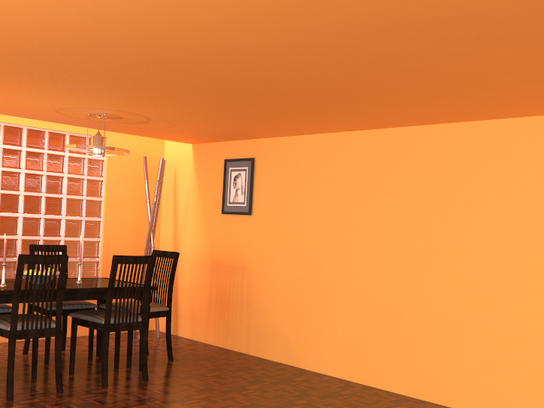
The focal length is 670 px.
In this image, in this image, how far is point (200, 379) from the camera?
4.31 m

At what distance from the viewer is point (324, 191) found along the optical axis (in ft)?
15.7

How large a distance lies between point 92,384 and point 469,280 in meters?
2.37

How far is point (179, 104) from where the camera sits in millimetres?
3982

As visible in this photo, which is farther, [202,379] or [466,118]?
[202,379]

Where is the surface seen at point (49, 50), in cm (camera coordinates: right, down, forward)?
(-94, -64, 286)

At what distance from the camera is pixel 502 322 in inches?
147

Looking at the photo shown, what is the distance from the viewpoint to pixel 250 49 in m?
2.65

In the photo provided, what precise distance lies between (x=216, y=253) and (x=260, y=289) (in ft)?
2.02

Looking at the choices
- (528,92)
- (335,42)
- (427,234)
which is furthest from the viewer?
(427,234)

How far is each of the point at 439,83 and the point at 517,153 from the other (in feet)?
3.19

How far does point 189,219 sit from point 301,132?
1575 millimetres

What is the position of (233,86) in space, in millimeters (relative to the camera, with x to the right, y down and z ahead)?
(-193, -585, 3372)

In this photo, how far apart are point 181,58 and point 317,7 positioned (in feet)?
2.99

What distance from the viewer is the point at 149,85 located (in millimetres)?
3458

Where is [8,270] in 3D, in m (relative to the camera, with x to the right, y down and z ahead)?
(-2.07, 0.53, 5.27)

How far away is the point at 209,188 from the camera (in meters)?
5.74

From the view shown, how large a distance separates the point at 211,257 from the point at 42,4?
3.60m

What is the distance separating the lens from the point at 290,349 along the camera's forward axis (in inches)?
194

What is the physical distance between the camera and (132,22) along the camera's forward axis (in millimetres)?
2377

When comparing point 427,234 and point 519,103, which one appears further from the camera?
point 427,234

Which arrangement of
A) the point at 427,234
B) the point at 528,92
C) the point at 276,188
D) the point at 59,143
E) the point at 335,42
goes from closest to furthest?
the point at 335,42 → the point at 528,92 → the point at 427,234 → the point at 276,188 → the point at 59,143

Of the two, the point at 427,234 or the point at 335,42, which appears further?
the point at 427,234
